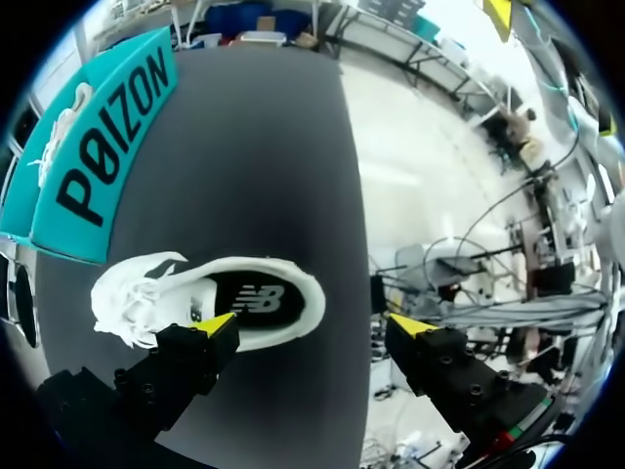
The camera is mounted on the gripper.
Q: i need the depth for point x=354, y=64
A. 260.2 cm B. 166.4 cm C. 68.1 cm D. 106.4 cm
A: B
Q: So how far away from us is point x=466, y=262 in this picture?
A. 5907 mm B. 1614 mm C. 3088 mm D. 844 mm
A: D
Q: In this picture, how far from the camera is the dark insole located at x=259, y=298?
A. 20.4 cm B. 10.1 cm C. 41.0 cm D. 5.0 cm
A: A
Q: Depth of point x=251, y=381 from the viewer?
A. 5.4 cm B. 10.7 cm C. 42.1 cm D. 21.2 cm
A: D
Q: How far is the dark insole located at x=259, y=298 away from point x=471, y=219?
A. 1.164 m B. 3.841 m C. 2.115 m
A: C
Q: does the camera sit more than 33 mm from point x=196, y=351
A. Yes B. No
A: A
